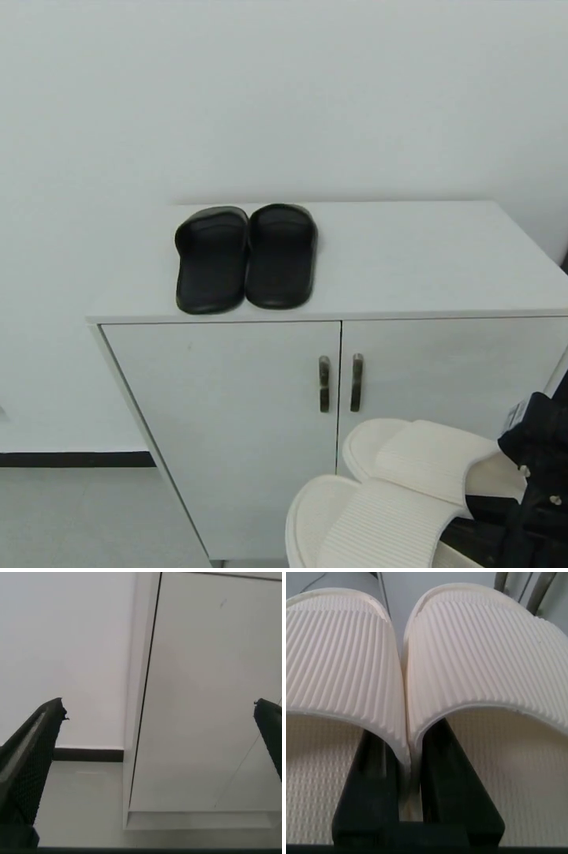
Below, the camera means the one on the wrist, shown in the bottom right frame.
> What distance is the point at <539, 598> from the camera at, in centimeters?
28.0
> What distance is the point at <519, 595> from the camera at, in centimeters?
30.5
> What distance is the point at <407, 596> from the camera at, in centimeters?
48.8
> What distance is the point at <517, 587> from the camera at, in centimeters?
29.8
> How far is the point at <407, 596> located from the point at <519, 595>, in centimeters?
24.8
